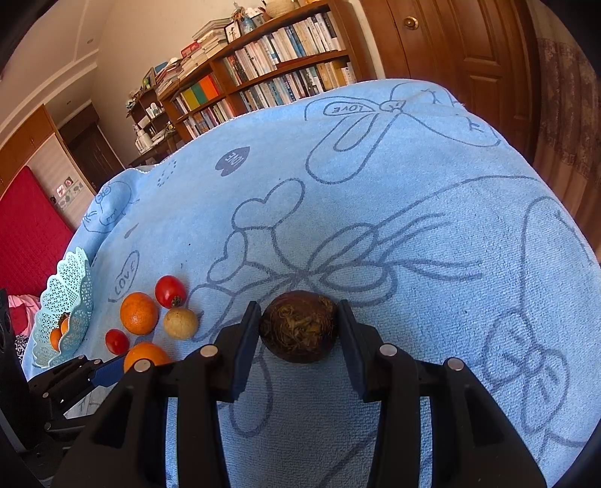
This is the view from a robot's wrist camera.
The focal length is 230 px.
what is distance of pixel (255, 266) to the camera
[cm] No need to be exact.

17 cm

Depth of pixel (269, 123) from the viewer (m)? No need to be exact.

0.37 m

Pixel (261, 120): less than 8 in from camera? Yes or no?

no

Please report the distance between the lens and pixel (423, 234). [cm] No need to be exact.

14 cm

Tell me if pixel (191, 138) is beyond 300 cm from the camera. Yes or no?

no

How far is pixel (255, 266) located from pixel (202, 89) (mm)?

1759 mm

